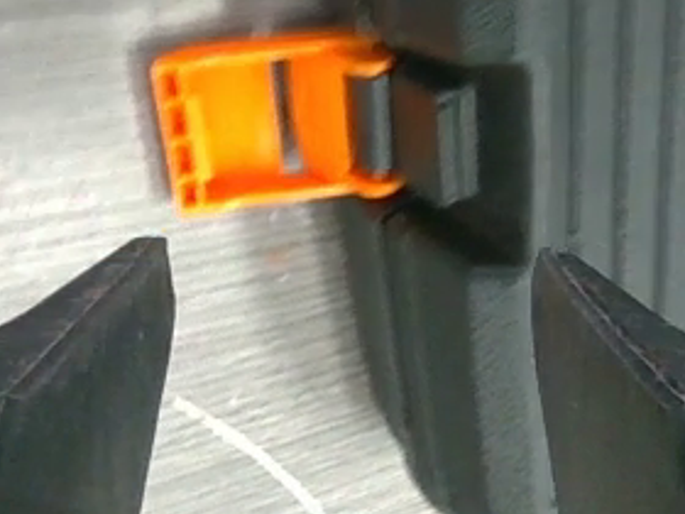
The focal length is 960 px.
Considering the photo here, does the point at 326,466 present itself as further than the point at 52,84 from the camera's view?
Yes

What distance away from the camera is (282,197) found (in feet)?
0.705

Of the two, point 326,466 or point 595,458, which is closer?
point 595,458

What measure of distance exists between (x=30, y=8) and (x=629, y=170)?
0.123 metres

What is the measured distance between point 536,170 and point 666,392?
0.093 metres

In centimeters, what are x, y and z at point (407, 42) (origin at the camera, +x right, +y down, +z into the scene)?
(1.2, -4.1, 17.8)

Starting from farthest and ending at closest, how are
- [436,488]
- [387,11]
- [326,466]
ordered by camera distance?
[326,466] > [436,488] > [387,11]

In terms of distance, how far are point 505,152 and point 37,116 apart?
95mm

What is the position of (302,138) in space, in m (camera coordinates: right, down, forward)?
(-0.009, -0.027, 0.211)

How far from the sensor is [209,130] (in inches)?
8.16

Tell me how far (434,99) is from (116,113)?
70 mm

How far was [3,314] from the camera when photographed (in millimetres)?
212

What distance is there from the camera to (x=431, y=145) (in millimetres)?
186

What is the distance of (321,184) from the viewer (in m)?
0.212

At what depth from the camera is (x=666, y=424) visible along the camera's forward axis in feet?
0.275

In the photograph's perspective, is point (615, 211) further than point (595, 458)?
Yes

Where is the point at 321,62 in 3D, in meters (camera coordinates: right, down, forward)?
(-0.004, -0.041, 0.199)

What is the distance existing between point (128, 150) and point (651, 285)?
4.61 inches

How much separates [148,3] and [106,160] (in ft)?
0.115

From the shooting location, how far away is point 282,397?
26.1 centimetres

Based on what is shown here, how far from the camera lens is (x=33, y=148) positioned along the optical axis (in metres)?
0.199

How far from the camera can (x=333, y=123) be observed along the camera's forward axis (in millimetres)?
204

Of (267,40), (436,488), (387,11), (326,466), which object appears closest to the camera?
(387,11)
